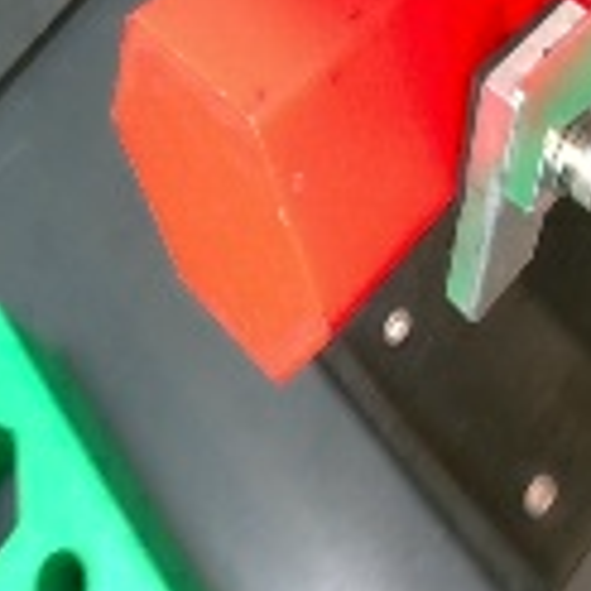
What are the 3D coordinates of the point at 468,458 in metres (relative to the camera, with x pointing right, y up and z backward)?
(0.068, -0.048, -0.291)

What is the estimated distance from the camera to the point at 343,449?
0.31 metres

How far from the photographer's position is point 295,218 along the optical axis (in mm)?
108

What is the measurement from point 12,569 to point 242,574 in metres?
0.09

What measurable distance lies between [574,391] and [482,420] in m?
0.04

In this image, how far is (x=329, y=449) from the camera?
31.3 cm

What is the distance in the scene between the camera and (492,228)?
118 millimetres

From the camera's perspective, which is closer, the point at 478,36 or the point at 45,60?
the point at 478,36

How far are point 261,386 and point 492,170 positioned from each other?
0.23 m

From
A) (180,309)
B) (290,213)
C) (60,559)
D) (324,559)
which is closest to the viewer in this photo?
(290,213)

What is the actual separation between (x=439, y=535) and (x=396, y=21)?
0.21 metres

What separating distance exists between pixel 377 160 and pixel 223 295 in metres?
0.04

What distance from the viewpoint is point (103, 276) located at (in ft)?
1.19

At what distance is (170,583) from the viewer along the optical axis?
27.1cm

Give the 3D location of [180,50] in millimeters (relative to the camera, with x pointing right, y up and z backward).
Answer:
(-16, 26, -109)

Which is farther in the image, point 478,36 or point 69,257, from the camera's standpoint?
point 69,257

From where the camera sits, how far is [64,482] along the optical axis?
0.28 meters

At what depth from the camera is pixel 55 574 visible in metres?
0.28

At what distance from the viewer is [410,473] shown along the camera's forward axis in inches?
11.90

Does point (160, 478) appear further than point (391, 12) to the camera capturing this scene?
Yes

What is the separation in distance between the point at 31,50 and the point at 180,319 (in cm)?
15.5

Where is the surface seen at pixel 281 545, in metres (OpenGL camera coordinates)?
(-0.006, -0.077, -0.307)

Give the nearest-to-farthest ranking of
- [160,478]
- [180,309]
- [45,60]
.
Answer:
[160,478] → [180,309] → [45,60]
